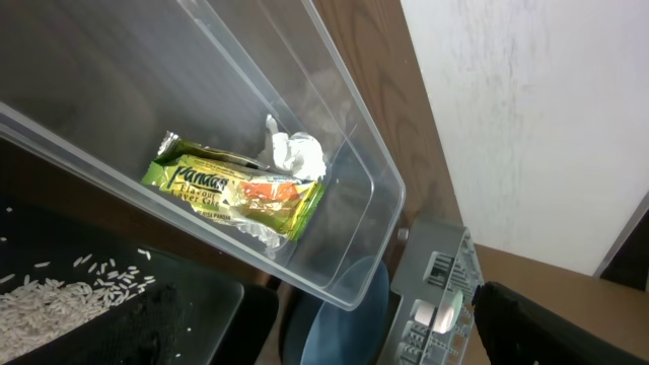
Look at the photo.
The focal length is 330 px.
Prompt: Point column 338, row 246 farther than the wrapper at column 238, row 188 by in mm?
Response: Roughly 83 millimeters farther from the camera.

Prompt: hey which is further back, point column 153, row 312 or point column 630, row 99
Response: That's point column 630, row 99.

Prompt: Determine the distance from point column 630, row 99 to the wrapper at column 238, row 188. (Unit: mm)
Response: The distance is about 529 millimeters.

